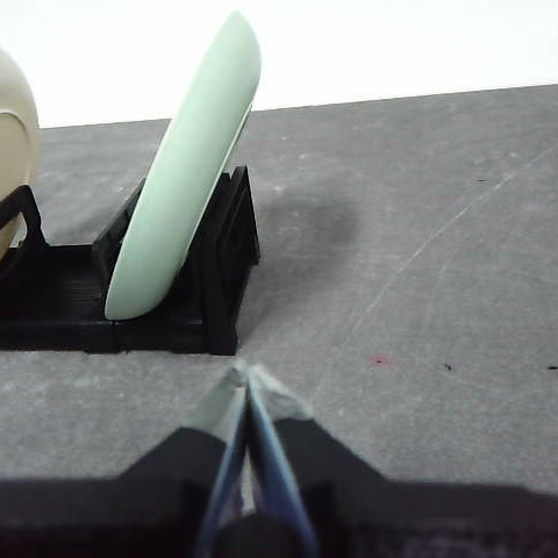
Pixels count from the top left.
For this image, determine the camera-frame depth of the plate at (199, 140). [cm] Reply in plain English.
Measured from the camera, the plate at (199, 140) is 24.1 centimeters away.
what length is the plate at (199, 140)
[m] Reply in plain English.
In the real world, the longest dimension of the plate at (199, 140) is about 0.171 meters.
